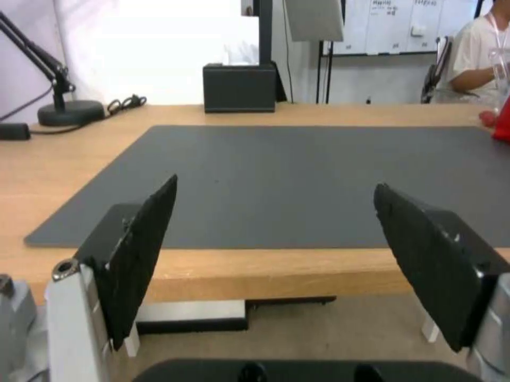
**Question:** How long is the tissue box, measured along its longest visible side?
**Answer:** around 19.8 cm

